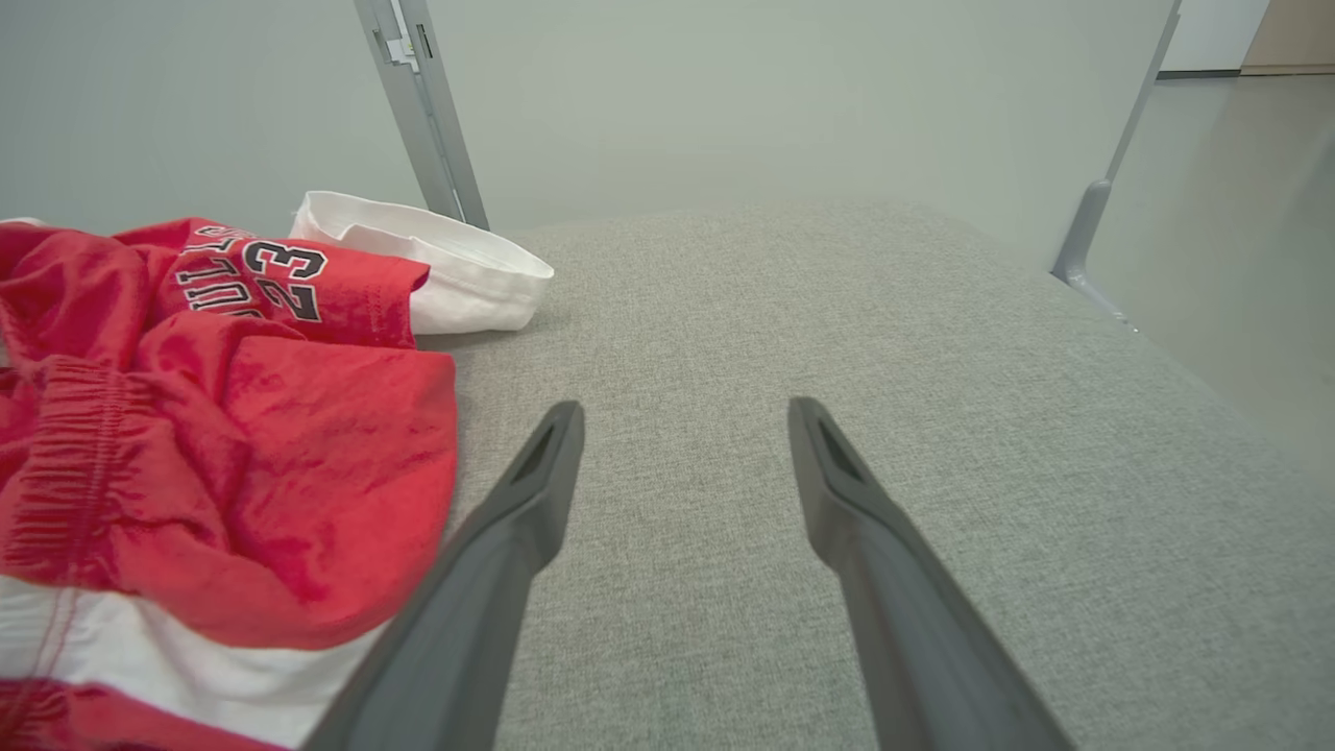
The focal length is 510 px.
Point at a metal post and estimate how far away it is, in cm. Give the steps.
Pixel: (421, 116)
Edge pixels: (396, 122), (453, 105)
Span in pixels = sqrt((453 - 396)^2 + (122 - 105)^2) = 59 px
Real span ≈ 7.5 cm
Distance = focal length * real span / span in pixels = 510 * 7.5 / 59 = 64.8 cm
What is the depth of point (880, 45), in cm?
65.4
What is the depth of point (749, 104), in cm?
68.1
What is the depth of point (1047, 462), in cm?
21.0
